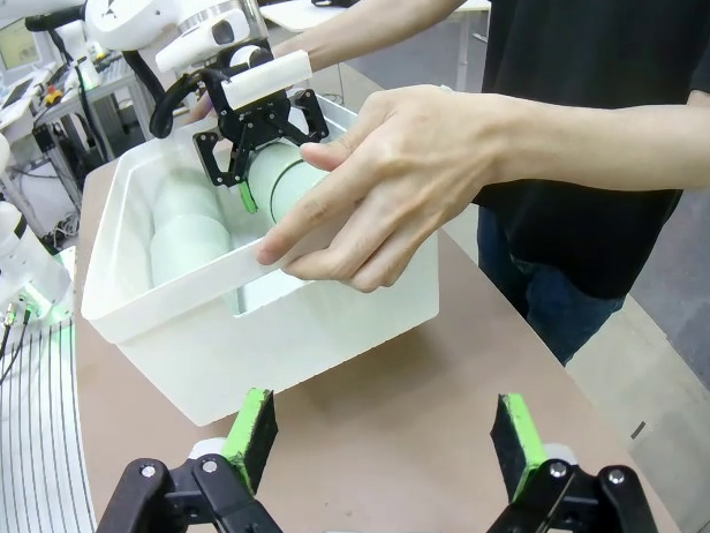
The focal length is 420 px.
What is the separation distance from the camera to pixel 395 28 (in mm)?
493

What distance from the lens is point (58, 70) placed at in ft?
6.73

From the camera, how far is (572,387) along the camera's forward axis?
442 millimetres

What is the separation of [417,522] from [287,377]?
0.20 m

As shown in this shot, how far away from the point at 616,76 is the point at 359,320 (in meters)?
0.36

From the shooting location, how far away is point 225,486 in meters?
0.09

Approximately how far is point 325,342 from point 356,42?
403 mm

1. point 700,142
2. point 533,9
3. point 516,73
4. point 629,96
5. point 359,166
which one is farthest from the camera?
point 516,73

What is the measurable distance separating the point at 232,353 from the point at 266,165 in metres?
0.20

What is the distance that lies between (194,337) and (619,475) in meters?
0.28

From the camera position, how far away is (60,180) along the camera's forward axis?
1.95 metres

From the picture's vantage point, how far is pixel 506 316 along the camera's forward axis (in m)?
0.52

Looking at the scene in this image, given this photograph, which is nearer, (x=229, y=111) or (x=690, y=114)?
(x=690, y=114)

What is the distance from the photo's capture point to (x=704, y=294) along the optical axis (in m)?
1.57

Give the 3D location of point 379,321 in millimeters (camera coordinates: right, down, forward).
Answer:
(22, 49, 367)

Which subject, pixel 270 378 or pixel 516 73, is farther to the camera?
pixel 516 73

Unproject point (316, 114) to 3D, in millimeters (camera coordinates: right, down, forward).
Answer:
(-44, -172, 444)

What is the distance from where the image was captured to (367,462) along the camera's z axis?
411 mm

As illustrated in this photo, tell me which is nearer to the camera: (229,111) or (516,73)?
(229,111)

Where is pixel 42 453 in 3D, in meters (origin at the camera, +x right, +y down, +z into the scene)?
(-0.576, 0.335, 0.545)

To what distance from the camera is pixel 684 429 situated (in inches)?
46.04

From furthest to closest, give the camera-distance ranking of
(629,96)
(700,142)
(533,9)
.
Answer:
1. (533,9)
2. (629,96)
3. (700,142)

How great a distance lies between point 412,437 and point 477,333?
0.16 m
